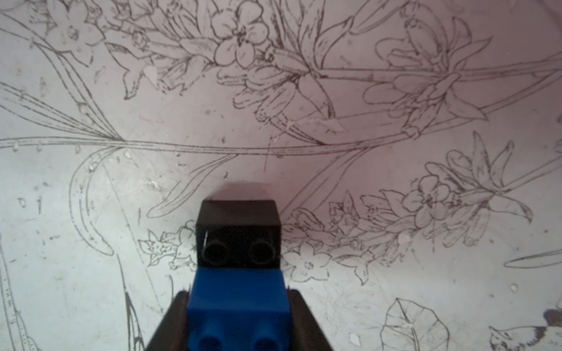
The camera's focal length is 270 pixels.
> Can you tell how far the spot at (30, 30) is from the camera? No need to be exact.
Looks like 8 cm.
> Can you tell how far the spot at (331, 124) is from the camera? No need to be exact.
Looks like 11 cm.
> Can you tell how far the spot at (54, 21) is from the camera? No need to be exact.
Looks like 8 cm.
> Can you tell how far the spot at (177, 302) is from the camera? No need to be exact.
Looks like 9 cm.
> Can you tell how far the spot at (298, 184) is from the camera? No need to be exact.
Looks like 12 cm.
